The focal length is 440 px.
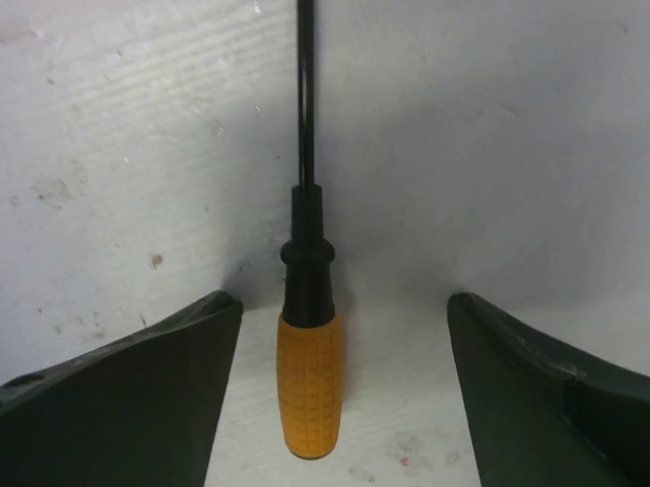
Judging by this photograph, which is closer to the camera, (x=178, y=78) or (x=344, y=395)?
(x=178, y=78)

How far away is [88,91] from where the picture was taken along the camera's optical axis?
118 millimetres

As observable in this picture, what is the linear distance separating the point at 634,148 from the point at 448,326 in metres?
0.075

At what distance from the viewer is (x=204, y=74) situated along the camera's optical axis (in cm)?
11.5

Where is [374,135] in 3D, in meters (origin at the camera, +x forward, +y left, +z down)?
(0.119, -0.014, -0.029)

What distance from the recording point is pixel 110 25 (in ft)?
0.365

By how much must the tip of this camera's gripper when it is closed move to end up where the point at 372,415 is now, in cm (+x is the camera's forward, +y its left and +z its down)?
(1.7, -1.1, 4.7)

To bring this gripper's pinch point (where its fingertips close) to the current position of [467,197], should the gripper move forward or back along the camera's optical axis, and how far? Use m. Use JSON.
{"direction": "back", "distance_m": 0.024}

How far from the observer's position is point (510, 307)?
5.58 inches

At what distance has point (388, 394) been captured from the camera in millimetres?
161

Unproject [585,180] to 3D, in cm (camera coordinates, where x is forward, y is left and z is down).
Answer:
(12.1, -7.4, -1.8)

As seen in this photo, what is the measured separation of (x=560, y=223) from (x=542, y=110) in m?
0.035

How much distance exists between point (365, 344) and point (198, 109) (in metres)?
0.090

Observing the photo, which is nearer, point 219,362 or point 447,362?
point 219,362

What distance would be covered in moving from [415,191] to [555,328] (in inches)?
2.76

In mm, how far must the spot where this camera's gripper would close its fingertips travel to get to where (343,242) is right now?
24

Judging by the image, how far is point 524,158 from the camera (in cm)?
12.0

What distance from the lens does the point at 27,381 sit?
0.072 metres

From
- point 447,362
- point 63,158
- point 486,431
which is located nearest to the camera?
point 486,431

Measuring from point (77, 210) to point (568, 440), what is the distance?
135mm

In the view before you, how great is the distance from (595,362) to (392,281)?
0.221 feet

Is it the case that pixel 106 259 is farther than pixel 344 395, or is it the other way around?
pixel 344 395

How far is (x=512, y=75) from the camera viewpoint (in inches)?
4.34

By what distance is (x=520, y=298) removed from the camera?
0.140m

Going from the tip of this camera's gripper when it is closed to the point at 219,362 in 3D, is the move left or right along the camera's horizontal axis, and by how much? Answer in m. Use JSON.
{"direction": "left", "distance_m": 0.037}

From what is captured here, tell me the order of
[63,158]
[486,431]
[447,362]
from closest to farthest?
[486,431] < [63,158] < [447,362]

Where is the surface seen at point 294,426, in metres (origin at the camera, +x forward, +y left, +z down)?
(0.142, 0.009, 0.058)
